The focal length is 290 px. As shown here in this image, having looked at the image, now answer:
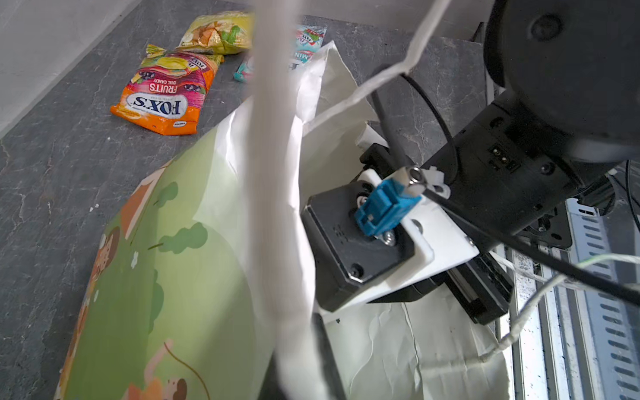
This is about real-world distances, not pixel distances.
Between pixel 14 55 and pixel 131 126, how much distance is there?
0.737ft

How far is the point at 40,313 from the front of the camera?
0.31 m

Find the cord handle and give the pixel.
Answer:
(408, 66)

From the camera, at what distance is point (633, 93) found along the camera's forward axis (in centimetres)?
7.0

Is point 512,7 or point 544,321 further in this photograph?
point 544,321

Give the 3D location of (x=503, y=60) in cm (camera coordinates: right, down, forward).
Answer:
(5.4, -3.9, 8.5)

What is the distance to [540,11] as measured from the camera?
7.8cm

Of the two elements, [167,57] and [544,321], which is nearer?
[544,321]

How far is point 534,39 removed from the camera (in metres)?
0.08

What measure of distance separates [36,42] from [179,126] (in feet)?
0.99

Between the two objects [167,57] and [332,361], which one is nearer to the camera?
[332,361]

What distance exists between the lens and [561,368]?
1.013 feet

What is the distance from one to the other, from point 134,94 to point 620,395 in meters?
0.65

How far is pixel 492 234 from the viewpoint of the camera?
0.14 meters

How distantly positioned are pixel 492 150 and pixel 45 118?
59.8 centimetres

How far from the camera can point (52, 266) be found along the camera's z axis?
331 millimetres

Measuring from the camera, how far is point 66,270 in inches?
12.97

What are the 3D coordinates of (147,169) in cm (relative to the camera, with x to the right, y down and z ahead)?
(-24.2, -4.1, 39.0)
